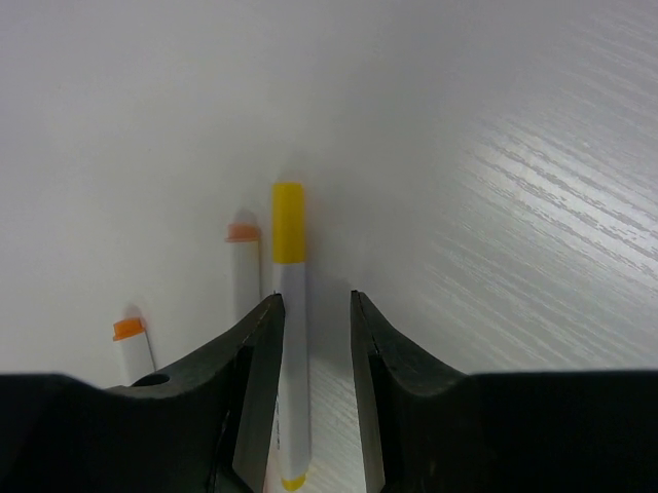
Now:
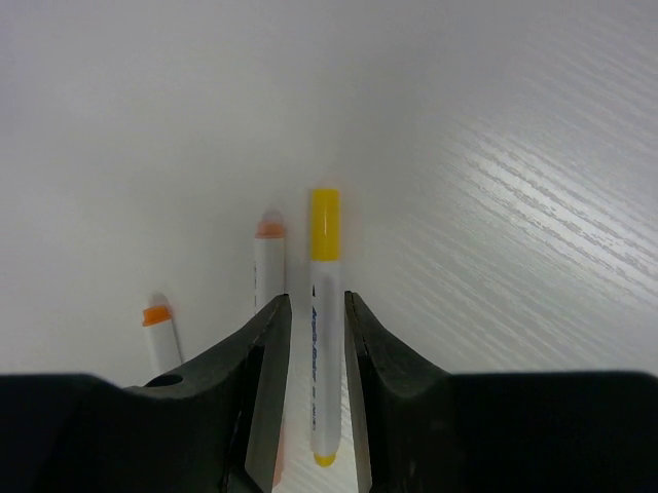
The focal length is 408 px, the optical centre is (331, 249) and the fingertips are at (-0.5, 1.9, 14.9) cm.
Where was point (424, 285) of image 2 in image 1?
[415, 289]
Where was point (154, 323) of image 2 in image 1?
[126, 336]
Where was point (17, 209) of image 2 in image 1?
out of view
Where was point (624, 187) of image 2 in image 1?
[648, 170]
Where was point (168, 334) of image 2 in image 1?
[141, 348]
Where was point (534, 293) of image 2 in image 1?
[543, 296]
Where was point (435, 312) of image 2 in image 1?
[429, 321]
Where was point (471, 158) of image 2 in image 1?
[465, 144]
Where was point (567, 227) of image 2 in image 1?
[580, 219]
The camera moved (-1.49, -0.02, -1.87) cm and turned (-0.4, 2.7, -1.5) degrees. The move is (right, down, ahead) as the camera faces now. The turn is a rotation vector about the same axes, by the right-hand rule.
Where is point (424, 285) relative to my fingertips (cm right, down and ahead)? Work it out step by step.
In image 1: (415, 289)
Lens distortion: small
Without the rotation = (415, 289) rotated by (0.4, -2.7, 1.5) degrees = (394, 288)
Parallax in x = 394 − 424 = -30 px
Pixels from centre = 394 − 331 = 63 px
Depth = (focal length × move right − pixels from centre × move ahead) ÷ parallax = (408 × (-1.49) − 63 × (-1.87)) ÷ (-30) = (-607.92 − (-117.81)) ÷ (-30) = -490.11 ÷ (-30) = 16.3 cm
Right of the camera = (x − centre x) × depth ÷ focal length = (424 − 331) × 16.3 ÷ 408 = 3.7 cm
Down from the camera = (y − centre y) × depth ÷ focal length = (285 − 249) × 16.3 ÷ 408 = 1.4 cm
Offset = (right, down, depth) − fingertips = (3.7, 1.4, 16.3) − (-0.5, 1.9, 14.9) = (4.2, -0.5, 1.4) cm
Is that point where the fingertips would close? maybe
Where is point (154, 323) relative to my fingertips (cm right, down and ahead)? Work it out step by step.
In image 1: (126, 336)
Lens distortion: small
Without the rotation = (126, 336) rotated by (0.4, -2.7, 1.5) degrees = (99, 329)
Parallax in x = 99 − 154 = -55 px
Pixels from centre = 99 − 331 = -232 px
Depth = (focal length × move right − pixels from centre × move ahead) ÷ parallax = (408 × (-1.49) − (-232) × (-1.87)) ÷ (-55) = (-607.92 − 433.84) ÷ (-55) = -1041.76 ÷ (-55) = 18.9 cm
Right of the camera = (x − centre x) × depth ÷ focal length = (154 − 331) × 18.9 ÷ 408 = -8.2 cm
Down from the camera = (y − centre y) × depth ÷ focal length = (323 − 249) × 18.9 ÷ 408 = 3.4 cm
Offset = (right, down, depth) − fingertips = (-8.2, 3.4, 18.9) − (-0.5, 1.9, 14.9) = (-7.7, 1.5, 4.0) cm
Is that point where the fingertips would close? no
